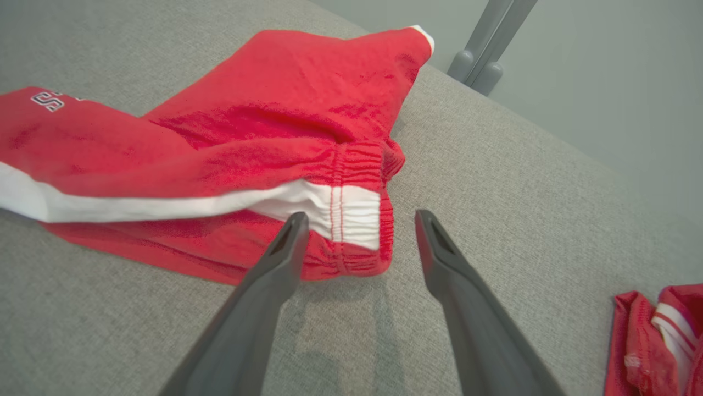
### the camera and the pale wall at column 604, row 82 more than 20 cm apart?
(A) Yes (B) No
A

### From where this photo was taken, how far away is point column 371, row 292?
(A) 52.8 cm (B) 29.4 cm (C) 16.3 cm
C

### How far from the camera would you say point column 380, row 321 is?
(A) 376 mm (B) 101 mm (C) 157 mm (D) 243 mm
C

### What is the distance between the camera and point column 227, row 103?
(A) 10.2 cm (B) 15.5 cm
B

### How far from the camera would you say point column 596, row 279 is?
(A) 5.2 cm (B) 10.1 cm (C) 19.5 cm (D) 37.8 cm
C

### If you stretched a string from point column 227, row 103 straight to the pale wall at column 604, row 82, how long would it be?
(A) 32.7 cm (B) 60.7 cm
B

